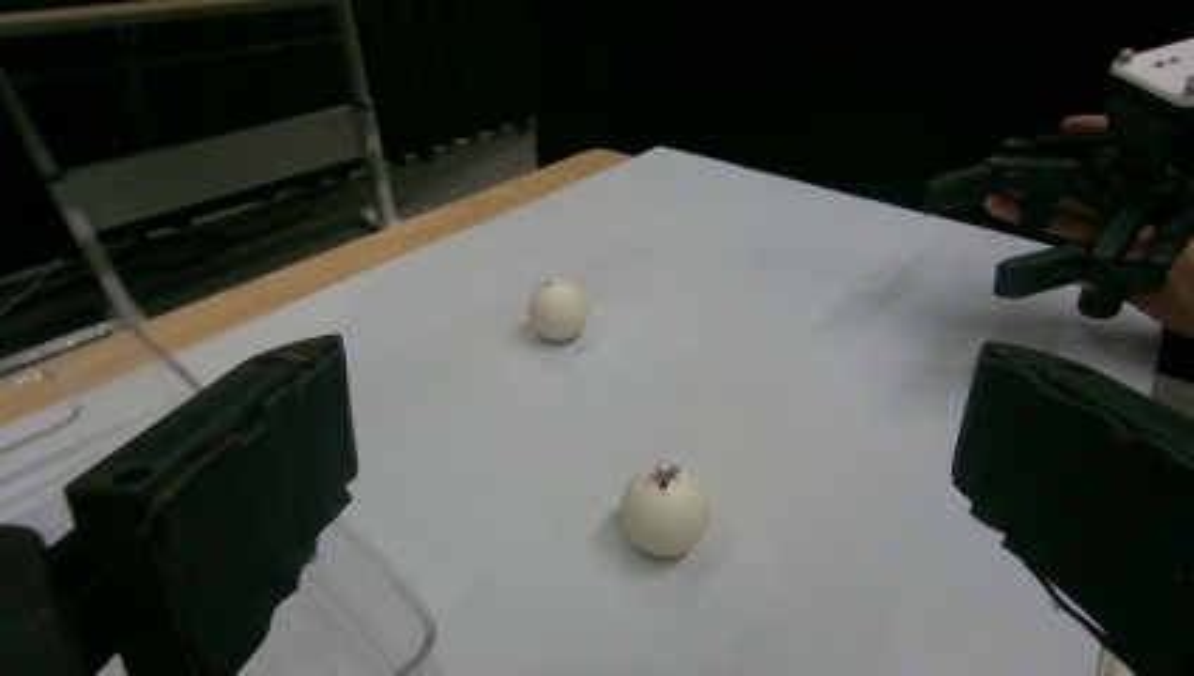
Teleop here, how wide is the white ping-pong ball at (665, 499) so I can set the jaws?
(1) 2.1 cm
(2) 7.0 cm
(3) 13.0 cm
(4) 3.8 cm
4
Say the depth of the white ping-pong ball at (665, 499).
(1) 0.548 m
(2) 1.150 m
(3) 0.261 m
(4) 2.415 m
3
